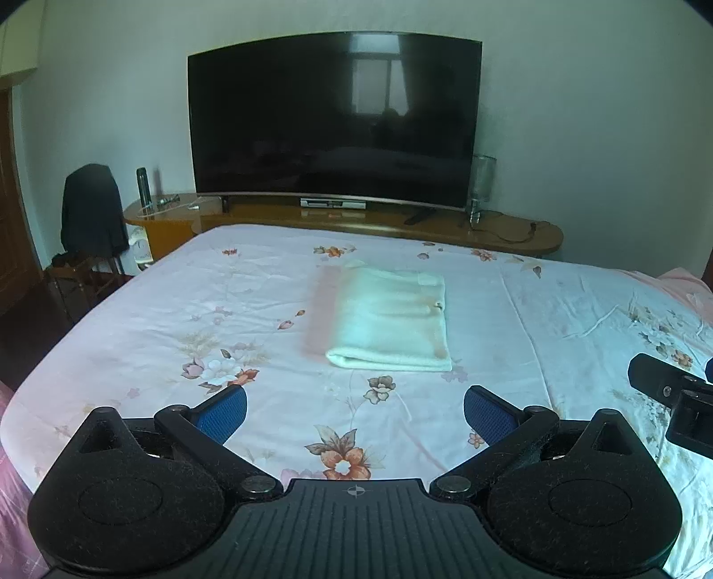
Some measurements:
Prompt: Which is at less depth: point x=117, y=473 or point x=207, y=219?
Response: point x=117, y=473

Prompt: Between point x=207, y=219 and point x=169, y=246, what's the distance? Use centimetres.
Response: roughly 25.3 cm

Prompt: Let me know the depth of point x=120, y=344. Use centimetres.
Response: roughly 45.3 cm

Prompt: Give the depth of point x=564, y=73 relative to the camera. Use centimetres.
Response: roughly 99.9 cm

